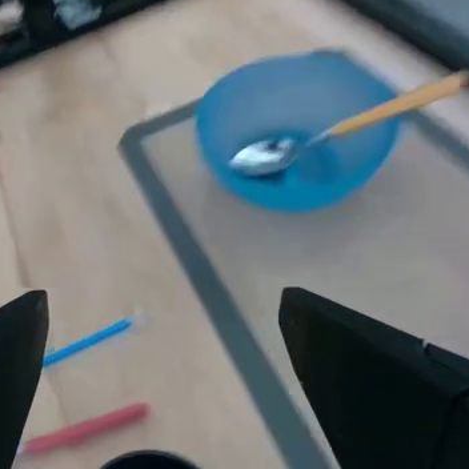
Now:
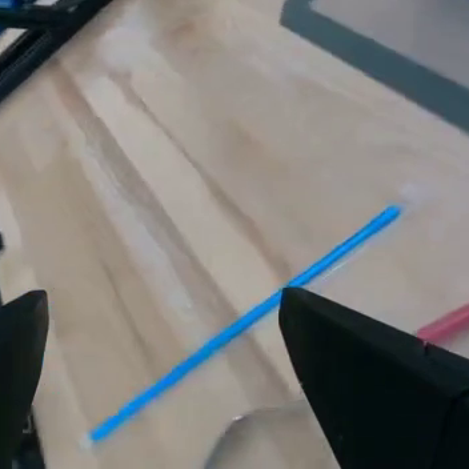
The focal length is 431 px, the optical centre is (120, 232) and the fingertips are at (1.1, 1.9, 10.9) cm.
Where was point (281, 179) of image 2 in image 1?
[69, 273]
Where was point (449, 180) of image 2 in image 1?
[166, 312]
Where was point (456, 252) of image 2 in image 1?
[148, 365]
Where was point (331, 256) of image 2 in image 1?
[77, 345]
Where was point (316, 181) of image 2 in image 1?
[89, 283]
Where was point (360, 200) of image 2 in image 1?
[110, 308]
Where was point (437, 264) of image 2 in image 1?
[135, 370]
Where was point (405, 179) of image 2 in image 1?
[141, 302]
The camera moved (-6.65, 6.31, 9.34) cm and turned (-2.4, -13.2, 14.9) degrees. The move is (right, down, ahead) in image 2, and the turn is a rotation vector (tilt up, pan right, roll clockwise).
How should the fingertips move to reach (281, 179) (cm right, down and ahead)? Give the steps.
Same point in image 1: (69, 273)
Lens distortion: small
With the camera's turn undone = (69, 273) rotated by (2.4, 13.2, -14.9) degrees = (178, 254)
Shift in x = 178 − 281 = -103 px
Pixels from centre = 178 − 120 = 58 px
Depth = (focal length × move right − pixels from centre × move ahead) / shift = (431 × (-6.65) − 58 × 9.34) / (-103) = (-2866.15 − 541.72) / (-103) = -3407.87 / (-103) = 33.1 cm
Right of the camera = (x − centre x) × depth / focal length = (281 − 120) × 33.1 / 431 = 12.4 cm
Down from the camera = (y − centre y) × depth / focal length = (179 − 232) × 33.1 / 431 = -4.1 cm
Offset = (right, down, depth) − fingertips = (12.4, -4.1, 33.1) − (1.1, 1.9, 10.9) = (11.3, -6.0, 22.2) cm
Would closing now pinch that exact spot? no
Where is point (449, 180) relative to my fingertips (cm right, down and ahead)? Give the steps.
Same point in image 1: (166, 312)
Lens distortion: small
With the camera's turn undone = (166, 312) rotated by (2.4, 13.2, -14.9) degrees = (287, 269)
Shift in x = 287 − 449 = -162 px
Pixels from centre = 287 − 120 = 167 px
Depth = (focal length × move right − pixels from centre × move ahead) / shift = (431 × (-6.65) − 167 × 9.34) / (-162) = (-2866.15 − 1559.78) / (-162) = -4425.93 / (-162) = 27.3 cm
Right of the camera ≈ 21.1 cm
Down from the camera ≈ -3.3 cm
Offset = (right, down, depth) − fingertips = (21.1, -3.3, 27.3) − (1.1, 1.9, 10.9) = (20.0, -5.2, 16.4) cm
Would closing now pinch that exact spot? no
